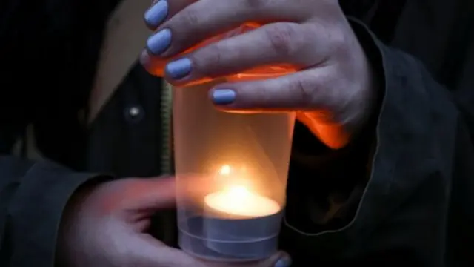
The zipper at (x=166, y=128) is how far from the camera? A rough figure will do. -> around 70 cm
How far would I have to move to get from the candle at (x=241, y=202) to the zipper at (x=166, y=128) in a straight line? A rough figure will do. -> around 19 cm
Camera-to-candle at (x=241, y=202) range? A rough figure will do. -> around 52 cm
